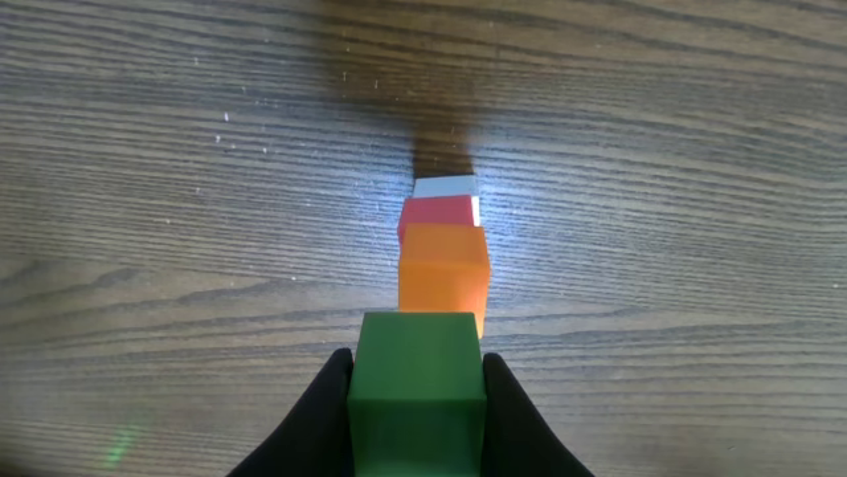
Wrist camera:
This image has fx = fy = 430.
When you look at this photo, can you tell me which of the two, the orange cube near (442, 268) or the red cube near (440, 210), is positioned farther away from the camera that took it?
The red cube
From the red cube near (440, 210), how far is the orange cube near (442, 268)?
Roughly 3.6 centimetres
